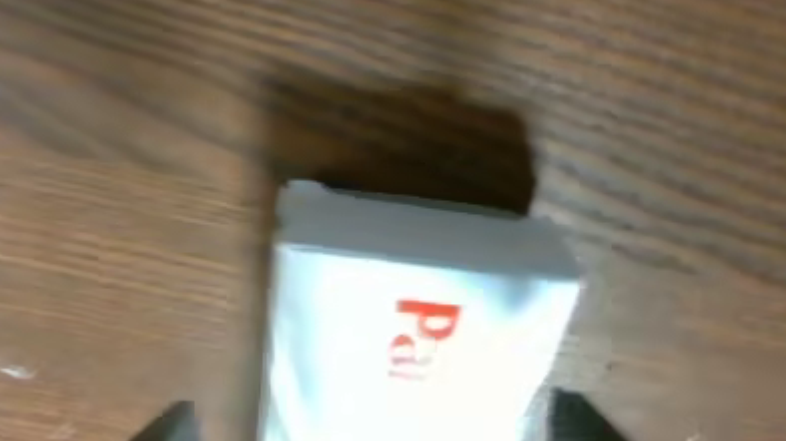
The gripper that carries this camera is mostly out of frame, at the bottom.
Is the white box located at x=414, y=363 leftward or rightward of the gripper? Tell me briefly.
=> Right, that's it.
How far ahead of the fingertips is the white box located at x=414, y=363, measured along the gripper's pointing direction? Tell me briefly.
=> 0.019 meters ahead.
